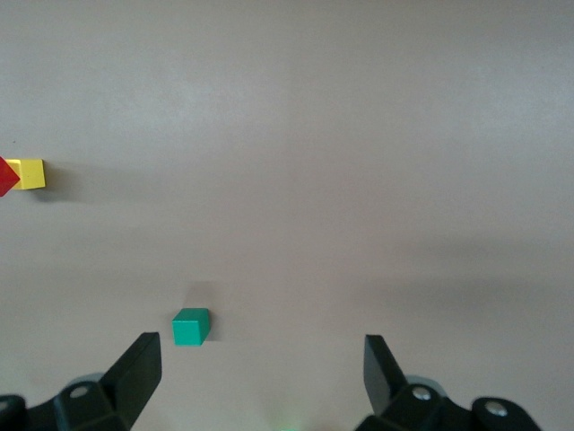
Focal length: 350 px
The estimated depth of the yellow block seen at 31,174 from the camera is 23.3 inches.
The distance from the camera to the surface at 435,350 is 24.6 inches.
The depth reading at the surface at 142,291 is 25.6 inches.
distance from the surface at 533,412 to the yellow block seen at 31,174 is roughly 38.9 inches
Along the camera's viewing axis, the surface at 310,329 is 25.1 inches out.
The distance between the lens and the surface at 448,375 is 24.8 inches.
